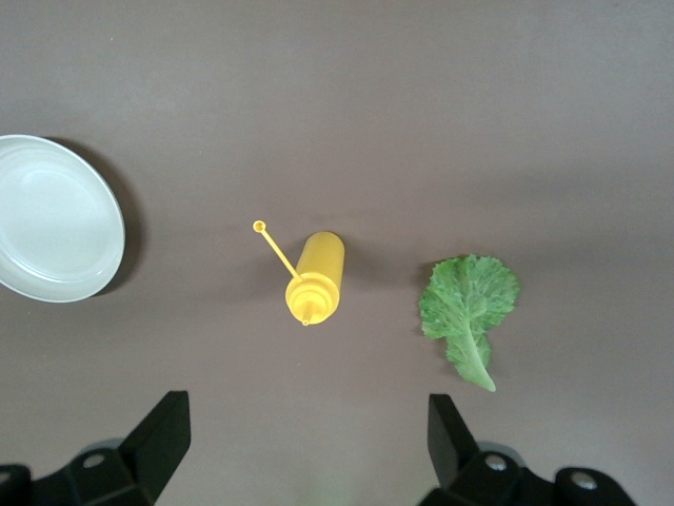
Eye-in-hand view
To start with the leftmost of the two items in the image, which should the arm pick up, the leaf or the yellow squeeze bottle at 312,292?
The yellow squeeze bottle
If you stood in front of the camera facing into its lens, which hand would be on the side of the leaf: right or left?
Left
